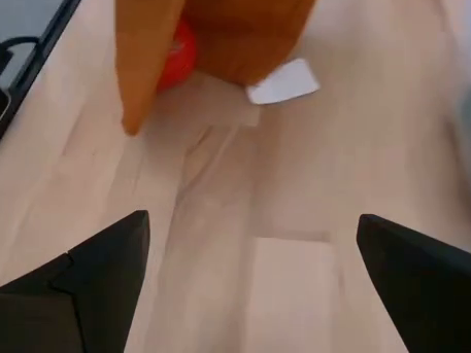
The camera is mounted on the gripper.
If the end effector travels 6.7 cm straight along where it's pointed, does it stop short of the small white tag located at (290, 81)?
yes

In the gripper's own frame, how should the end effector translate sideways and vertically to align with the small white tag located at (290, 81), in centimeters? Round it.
right 4 cm, then up 3 cm

